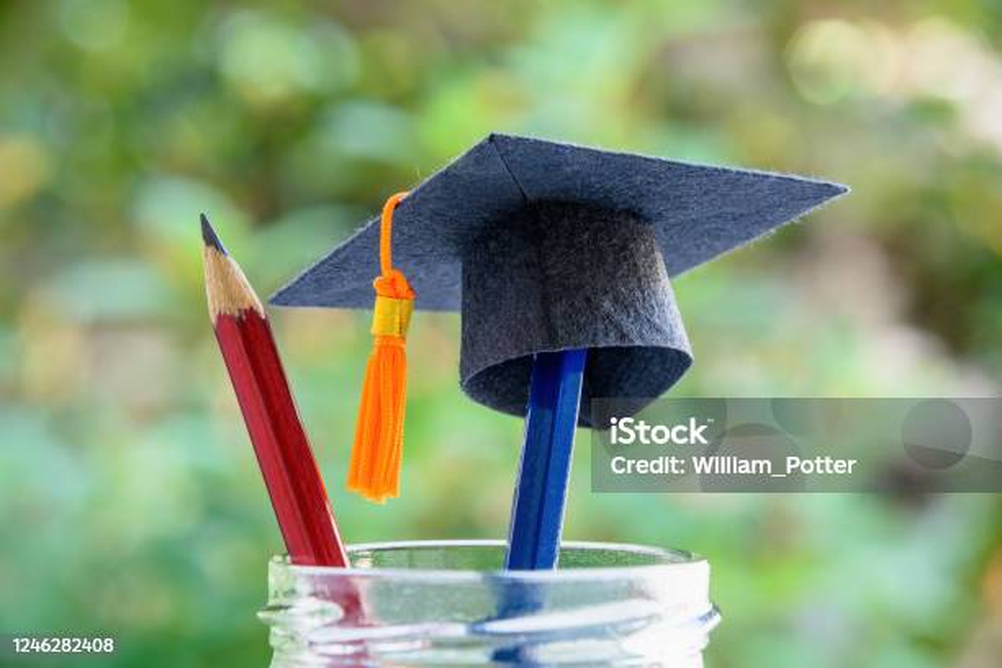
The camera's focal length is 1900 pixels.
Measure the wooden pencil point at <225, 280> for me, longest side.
The true length of the wooden pencil point at <225, 280>, not its pixel size, is 15 millimeters.

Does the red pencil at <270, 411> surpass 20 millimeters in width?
No

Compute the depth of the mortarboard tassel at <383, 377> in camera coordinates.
Along the camera's viewing axis, the mortarboard tassel at <383, 377> is 293 millimeters out.

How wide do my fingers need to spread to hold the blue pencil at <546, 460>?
The real width of the blue pencil at <546, 460> is roughly 7 millimeters.

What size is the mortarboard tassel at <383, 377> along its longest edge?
Measured end to end, the mortarboard tassel at <383, 377> is approximately 48 millimeters.

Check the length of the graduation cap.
The actual length of the graduation cap is close to 84 millimeters.

